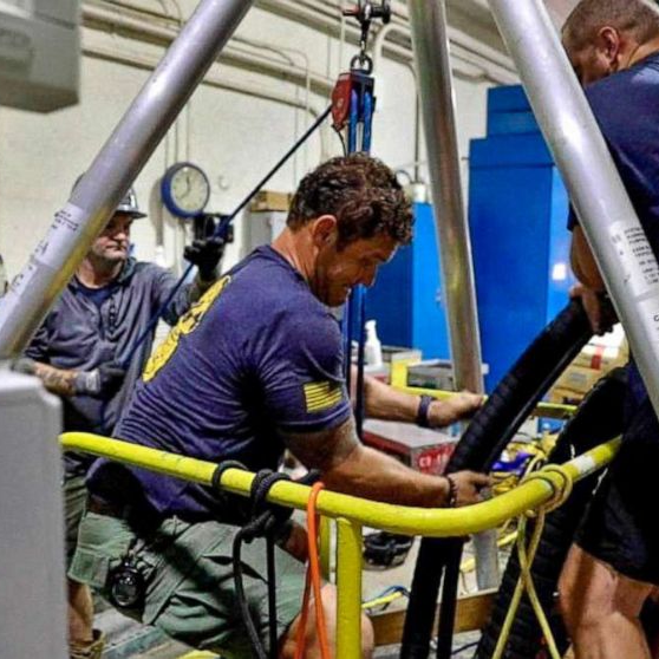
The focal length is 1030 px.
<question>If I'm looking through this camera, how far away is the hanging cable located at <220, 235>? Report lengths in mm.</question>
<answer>The z-distance from the camera to the hanging cable located at <220, 235> is 2826 millimeters.</answer>
